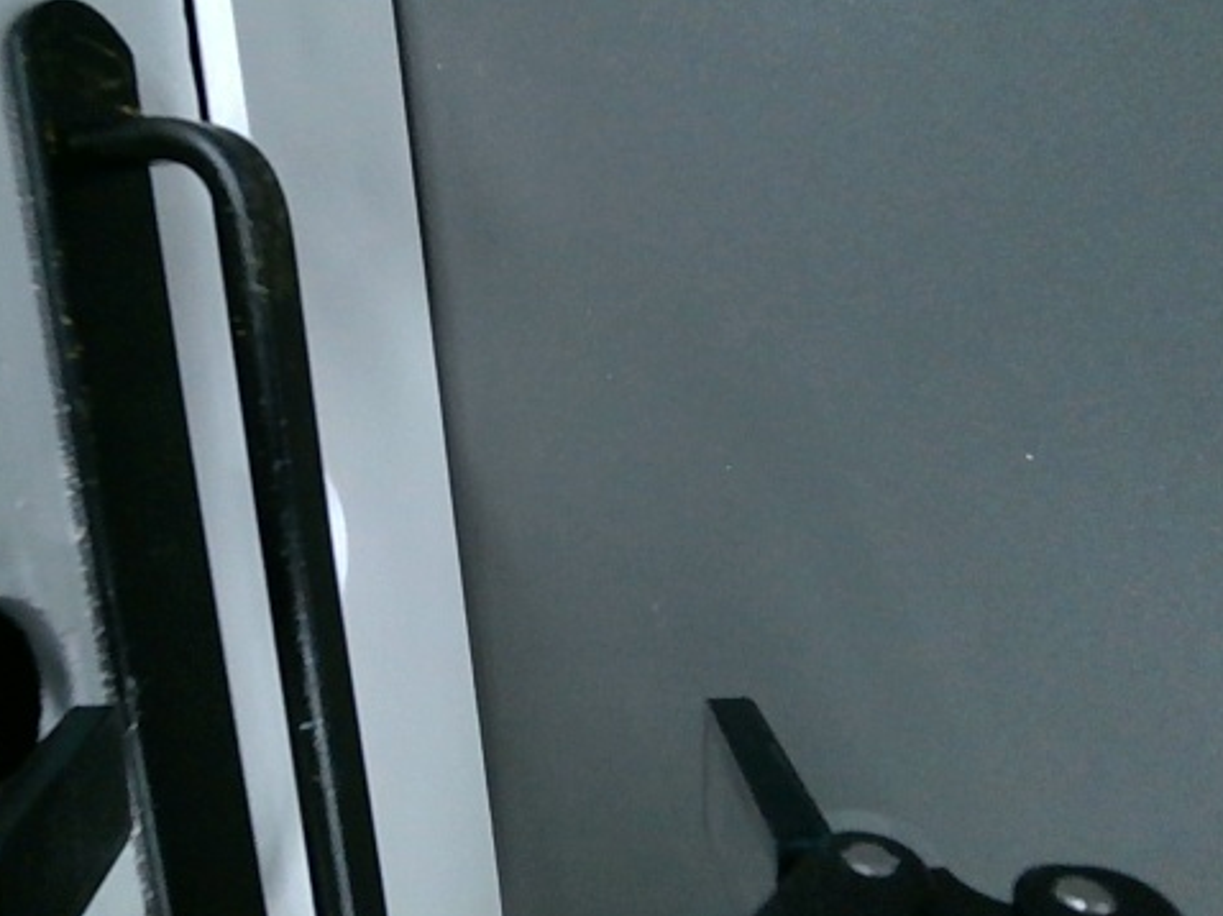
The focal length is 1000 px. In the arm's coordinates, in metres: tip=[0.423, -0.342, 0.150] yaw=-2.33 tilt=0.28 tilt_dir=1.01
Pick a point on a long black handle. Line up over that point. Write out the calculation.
Long black handle: pixel (275, 536)
Where the gripper would land: (582, 516)
Error right in the picture ≈ -0.024 m
Error up in the picture ≈ 0.038 m (measured in the arm's xy plane; from this camera angle, the point appears below the landing spot)
Picture right, in the arm's axes = (cos(yaw), sin(yaw)) = (cos(-2.33), sin(-2.33)) = (-0.688, -0.725)
Picture up, in the arm's axes = (-sin(yaw), cos(yaw)) = (0.725, -0.688)
Move = error right × picture right + error up × picture up = -0.024 × (-0.688, -0.725) + 0.038 × (0.725, -0.688) = (0.044, -0.009) m
New position = tip + move = (0.423, -0.342) + (0.044, -0.009) = (0.467, -0.351) m
Distance to move = √(0.044² + (-0.009)²) = 0.045 m
Lined up before the move (within 0.02 m)? 0.045 ≥ 0.02, so no
